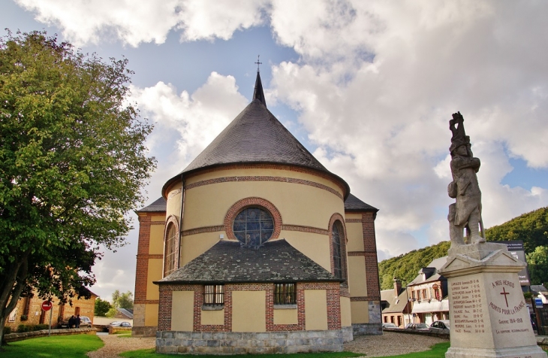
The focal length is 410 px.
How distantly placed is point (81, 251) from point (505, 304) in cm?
1572

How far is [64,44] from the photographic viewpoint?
1616 cm

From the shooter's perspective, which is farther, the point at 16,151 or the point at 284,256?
the point at 284,256

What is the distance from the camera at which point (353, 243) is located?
25.0 metres

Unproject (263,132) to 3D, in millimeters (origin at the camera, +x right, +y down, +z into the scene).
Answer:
(-559, -2370, 20984)

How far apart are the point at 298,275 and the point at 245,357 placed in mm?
3349

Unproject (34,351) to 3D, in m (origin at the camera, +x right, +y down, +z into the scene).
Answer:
(-8.56, 6.15, 14.59)

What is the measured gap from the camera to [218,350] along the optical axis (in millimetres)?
13930

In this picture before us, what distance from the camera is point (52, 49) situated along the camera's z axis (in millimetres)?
15664

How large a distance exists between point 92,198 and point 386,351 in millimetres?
11973

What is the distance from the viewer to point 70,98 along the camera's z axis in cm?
1380

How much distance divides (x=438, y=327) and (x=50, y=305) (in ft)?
82.6

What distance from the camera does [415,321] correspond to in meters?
53.4

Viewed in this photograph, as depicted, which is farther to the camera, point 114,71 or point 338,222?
point 338,222

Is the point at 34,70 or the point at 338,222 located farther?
the point at 338,222

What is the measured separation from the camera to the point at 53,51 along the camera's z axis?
1551 cm

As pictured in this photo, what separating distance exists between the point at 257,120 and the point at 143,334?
13238 mm

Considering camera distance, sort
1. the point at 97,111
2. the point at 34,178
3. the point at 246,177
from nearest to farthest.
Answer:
the point at 34,178
the point at 97,111
the point at 246,177

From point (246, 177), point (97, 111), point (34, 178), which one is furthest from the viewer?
point (246, 177)

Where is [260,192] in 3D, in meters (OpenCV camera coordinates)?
(-0.61, 0.58, 18.00)

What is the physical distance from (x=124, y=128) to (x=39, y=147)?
12.4ft

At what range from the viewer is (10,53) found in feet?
46.9

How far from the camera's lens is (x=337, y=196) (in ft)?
67.4
